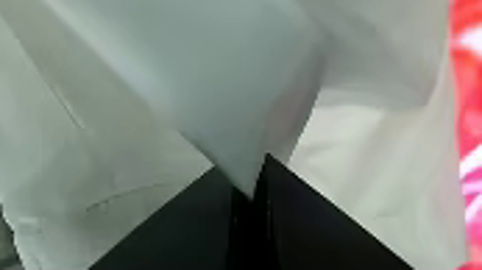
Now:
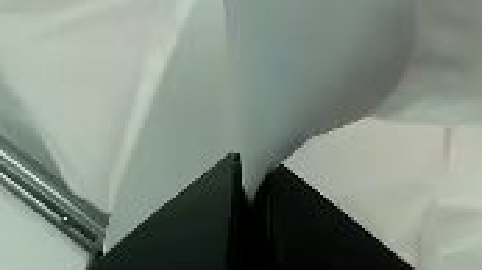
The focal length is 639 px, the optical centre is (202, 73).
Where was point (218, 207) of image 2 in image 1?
on the gripper
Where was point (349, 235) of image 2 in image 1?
on the gripper
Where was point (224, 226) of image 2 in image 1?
on the gripper
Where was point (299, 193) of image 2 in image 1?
on the gripper
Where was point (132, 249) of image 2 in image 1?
on the gripper
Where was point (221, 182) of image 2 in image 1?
on the gripper
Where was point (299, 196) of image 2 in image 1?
on the gripper
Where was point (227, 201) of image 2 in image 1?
on the gripper
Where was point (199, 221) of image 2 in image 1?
on the gripper
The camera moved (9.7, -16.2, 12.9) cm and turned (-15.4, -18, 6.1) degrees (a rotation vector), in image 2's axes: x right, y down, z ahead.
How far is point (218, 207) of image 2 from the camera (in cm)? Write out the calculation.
In image 1: it moves with the camera, so can't triangulate
Estimated depth ≈ 12.7 cm
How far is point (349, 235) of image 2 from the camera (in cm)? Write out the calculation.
In image 1: it moves with the camera, so can't triangulate
Estimated depth ≈ 11.4 cm
